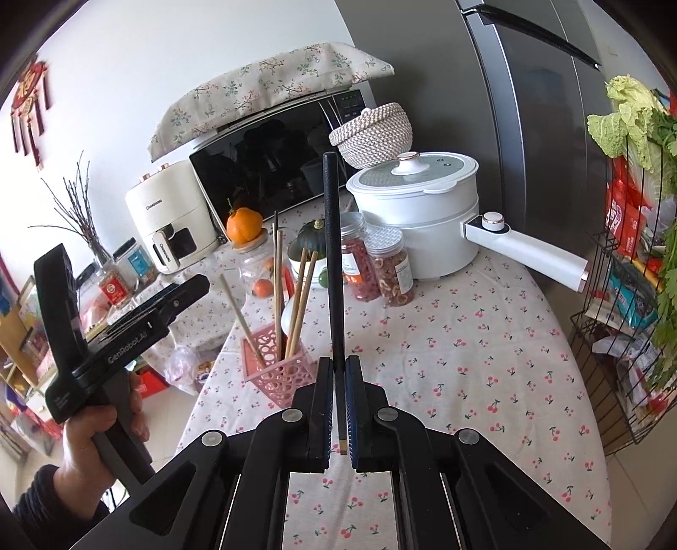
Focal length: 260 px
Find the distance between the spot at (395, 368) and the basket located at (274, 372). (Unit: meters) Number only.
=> 0.16
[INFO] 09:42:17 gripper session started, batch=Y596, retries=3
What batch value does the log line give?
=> Y596
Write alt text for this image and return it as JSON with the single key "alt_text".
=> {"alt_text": "A black gripper reaching over a table with a patterned cloth, kitchen appliances and food jars"}
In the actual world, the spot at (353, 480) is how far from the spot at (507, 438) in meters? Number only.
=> 0.18
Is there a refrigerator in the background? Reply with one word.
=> Yes
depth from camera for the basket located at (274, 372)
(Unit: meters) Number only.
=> 0.28
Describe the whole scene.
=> A black gripper extends over a table covered with a white cloth printed with small red flowers. On and around the table are a white pot with a long handle, jars, a pink holder with sticks, a microwave and a white air fryer. A hand holds another black device at the left, and a wire rack with leafy vegetables stands at the right.
